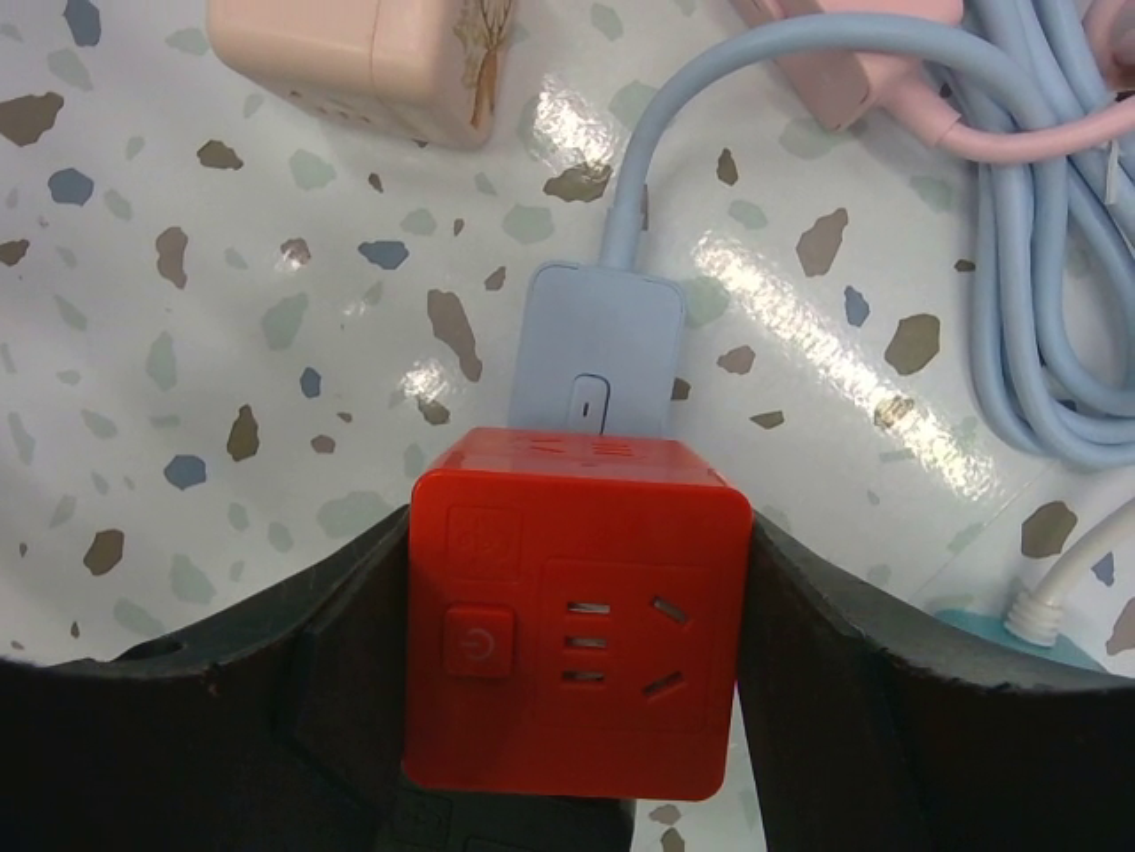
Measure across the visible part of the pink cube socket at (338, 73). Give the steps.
True size: about 6.8 cm
Opposite edges: (242, 73), (500, 73)
Size in pixels = 500 - 242 = 258 px
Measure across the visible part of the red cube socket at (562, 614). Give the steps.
True size: about 5.6 cm
Opposite edges: (409, 606), (739, 624)
Size in pixels = sqrt((739 - 409)^2 + (624 - 606)^2) = 330 px
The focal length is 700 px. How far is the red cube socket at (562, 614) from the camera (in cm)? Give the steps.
Depth = focal length * true size / size in pixels = 700 * 5.6 / 330 = 11.9 cm
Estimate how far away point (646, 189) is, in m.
0.208
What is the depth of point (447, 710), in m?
0.120
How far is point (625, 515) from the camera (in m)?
0.118
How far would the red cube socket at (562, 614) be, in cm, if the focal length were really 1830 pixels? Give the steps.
Depth = focal length * true size / size in pixels = 1830 * 5.6 / 330 = 31.1 cm
